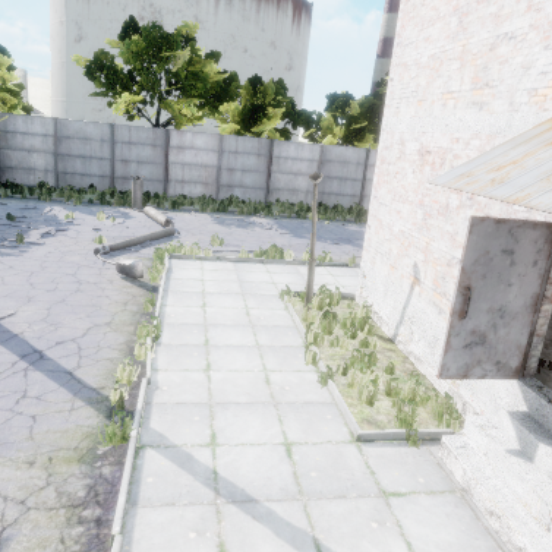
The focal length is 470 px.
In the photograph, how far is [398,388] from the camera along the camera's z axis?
7852mm

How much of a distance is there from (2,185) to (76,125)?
4.92 metres

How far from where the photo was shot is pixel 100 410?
6.83 metres

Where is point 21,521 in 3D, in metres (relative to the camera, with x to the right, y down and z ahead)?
(-2.62, 2.51, 4.92)

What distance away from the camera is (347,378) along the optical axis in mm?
8482

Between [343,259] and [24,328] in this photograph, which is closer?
[24,328]

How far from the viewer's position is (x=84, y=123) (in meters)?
24.3

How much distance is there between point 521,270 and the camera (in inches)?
233

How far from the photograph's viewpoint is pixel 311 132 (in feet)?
102

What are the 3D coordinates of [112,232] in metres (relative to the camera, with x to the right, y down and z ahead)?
(-6.04, -1.67, 17.14)

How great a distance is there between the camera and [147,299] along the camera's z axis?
10615 millimetres

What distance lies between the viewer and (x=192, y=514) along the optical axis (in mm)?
5237

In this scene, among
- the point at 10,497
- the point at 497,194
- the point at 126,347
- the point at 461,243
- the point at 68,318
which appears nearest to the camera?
the point at 497,194

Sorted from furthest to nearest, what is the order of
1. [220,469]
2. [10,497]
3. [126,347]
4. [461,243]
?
[126,347], [461,243], [220,469], [10,497]

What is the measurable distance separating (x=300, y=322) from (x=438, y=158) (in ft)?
14.4

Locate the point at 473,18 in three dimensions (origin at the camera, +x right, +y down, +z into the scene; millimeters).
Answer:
(3295, -4314, 7635)

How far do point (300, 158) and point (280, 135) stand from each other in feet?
24.7

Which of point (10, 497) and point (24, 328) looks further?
point (24, 328)

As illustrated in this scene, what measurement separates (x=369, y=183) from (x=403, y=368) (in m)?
20.7

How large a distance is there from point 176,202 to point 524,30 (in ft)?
59.8

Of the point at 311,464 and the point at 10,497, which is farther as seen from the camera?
the point at 311,464

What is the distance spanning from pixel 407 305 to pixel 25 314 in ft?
25.8

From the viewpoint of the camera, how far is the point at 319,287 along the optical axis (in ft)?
41.5
